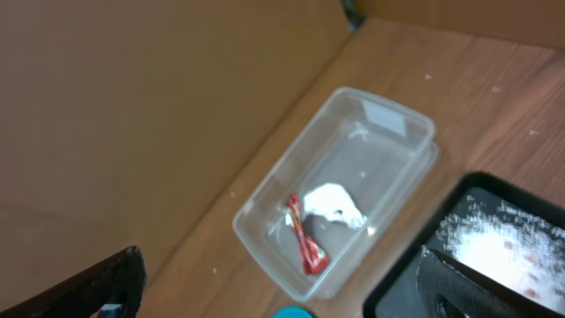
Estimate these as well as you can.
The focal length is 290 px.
Is the red wrapper at column 312, row 254 leftward or rightward of the gripper?
Options: left | right
-> right
Is the black tray at column 389, row 292 leftward or rightward of the gripper?
Options: left | right
-> right
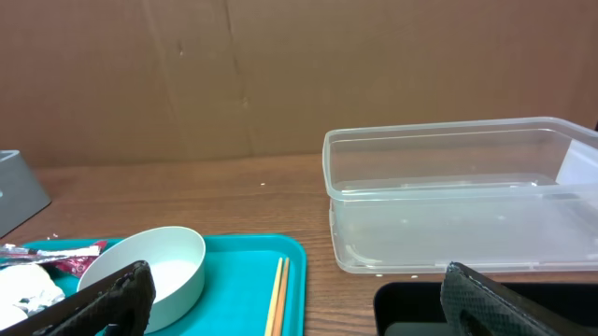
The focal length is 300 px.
Is the large teal tray at column 229, row 311 leftward or rightward of the gripper?
Options: left | right
-> left
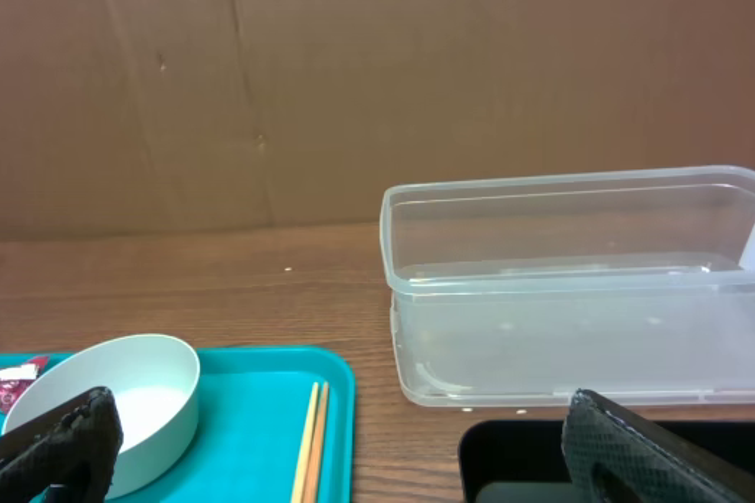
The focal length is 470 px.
Is the large teal tray at column 236, row 464 leftward or rightward of the gripper?
Options: right | left
-> left
